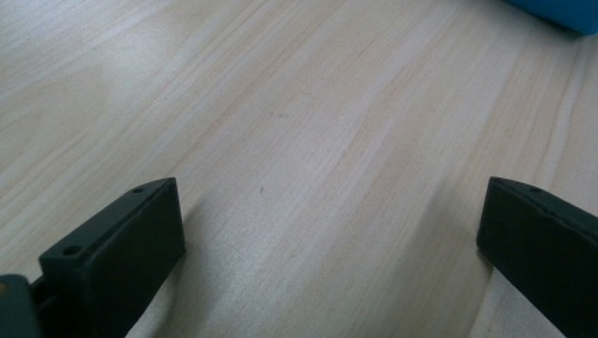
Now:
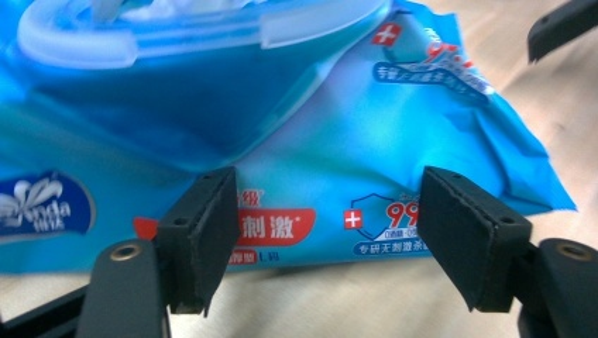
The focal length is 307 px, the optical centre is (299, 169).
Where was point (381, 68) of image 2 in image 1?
out of view
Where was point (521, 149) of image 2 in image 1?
out of view
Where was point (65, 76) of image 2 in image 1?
out of view
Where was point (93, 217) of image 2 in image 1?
out of view
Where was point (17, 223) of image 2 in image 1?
out of view
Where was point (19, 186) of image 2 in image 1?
out of view
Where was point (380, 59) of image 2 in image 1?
out of view
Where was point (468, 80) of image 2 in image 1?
out of view
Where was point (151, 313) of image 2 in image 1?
on the gripper
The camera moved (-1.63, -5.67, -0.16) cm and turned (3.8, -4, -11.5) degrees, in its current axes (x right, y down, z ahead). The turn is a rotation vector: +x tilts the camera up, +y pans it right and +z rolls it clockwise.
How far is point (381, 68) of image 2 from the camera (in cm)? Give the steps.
In image 1: out of view, so can't triangulate
Depth ≈ 10.5 cm
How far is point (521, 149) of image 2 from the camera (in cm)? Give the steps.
In image 1: out of view, so can't triangulate
Depth ≈ 10.8 cm
